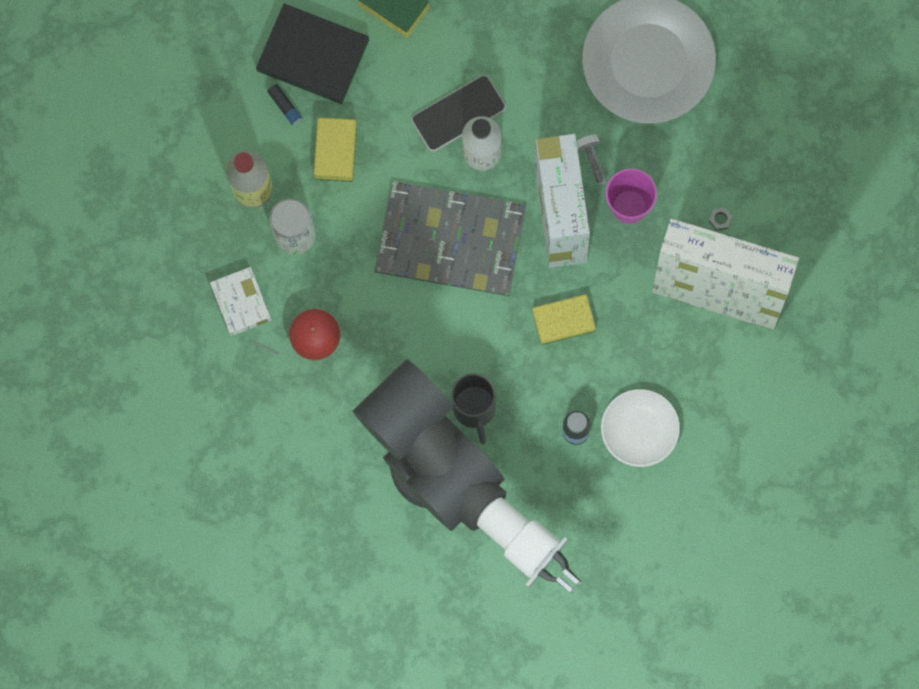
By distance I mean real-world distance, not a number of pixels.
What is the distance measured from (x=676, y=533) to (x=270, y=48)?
1.016 meters

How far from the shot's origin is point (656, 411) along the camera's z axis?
5.262 meters

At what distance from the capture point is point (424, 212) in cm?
532.5

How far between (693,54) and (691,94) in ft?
0.221

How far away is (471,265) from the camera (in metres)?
5.308

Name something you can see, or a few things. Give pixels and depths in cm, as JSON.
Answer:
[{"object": "battery", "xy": [284, 104], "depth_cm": 535.0}, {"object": "box", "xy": [724, 274], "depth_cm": 501.2}]

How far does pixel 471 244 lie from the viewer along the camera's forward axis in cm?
531.4

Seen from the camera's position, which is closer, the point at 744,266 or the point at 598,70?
the point at 744,266

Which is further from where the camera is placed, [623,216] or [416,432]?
[623,216]

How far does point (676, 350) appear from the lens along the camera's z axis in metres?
5.287

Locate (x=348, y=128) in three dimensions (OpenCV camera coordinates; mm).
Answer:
(-178, -344, 5325)

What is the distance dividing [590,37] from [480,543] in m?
0.836

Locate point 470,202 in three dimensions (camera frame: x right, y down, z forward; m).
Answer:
(0.018, -0.227, 5.326)

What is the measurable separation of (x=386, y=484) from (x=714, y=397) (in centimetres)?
53.7

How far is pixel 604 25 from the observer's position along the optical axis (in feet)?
17.629

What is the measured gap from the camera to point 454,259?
17.421ft

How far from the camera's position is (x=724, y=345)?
5286 mm
